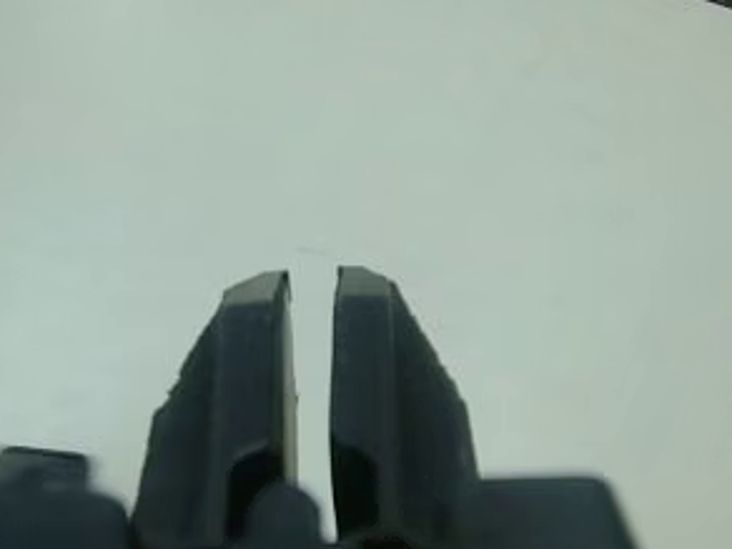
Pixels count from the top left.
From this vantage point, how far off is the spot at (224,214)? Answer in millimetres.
297 millimetres
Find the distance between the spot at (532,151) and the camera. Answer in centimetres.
37.4 centimetres
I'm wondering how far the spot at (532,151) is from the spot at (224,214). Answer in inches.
6.4 inches
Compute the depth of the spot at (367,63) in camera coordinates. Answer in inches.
16.0 inches
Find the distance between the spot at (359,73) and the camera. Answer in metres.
0.399 metres
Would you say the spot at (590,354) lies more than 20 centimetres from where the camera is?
Yes
